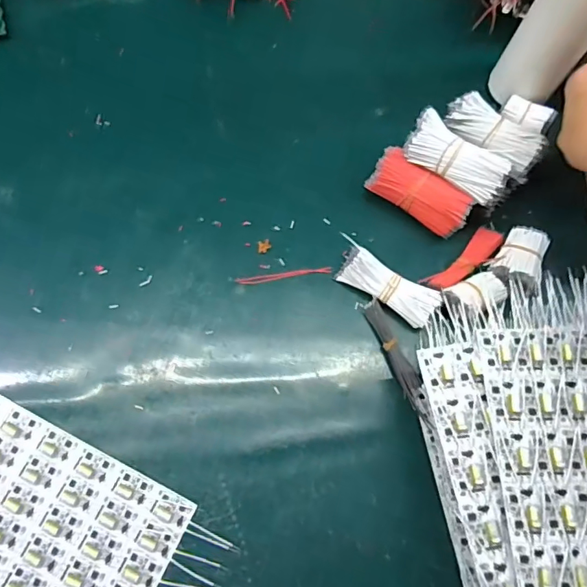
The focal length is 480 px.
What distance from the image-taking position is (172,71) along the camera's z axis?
1.627 ft

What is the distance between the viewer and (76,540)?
1.184ft

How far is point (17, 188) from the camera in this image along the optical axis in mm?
446

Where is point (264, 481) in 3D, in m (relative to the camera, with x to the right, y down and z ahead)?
(-0.024, 0.149, 0.387)

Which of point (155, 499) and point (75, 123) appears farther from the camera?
point (75, 123)

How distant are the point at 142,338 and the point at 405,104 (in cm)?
35.7

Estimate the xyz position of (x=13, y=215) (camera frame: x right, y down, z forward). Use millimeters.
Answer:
(-262, -73, 438)

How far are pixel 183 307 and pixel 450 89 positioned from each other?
14.20 inches

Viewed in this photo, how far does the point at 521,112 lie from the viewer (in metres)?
0.47

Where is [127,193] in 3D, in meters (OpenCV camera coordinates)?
(-0.162, -0.097, 0.457)

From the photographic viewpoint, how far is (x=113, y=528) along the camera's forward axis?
0.36 metres

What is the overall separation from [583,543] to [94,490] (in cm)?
34.3

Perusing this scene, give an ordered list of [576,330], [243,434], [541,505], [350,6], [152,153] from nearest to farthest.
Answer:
[541,505] < [576,330] < [243,434] < [152,153] < [350,6]

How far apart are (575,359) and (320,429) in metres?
0.20

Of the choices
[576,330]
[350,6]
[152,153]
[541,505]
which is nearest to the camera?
[541,505]

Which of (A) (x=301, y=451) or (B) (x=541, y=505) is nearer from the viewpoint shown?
(B) (x=541, y=505)

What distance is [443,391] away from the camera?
353 mm

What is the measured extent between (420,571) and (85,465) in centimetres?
26.9

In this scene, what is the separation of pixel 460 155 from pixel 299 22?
260 millimetres

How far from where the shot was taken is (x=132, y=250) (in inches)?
17.30

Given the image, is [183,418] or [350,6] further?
[350,6]

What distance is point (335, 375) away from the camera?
0.42m

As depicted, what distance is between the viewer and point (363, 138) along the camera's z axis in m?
0.49
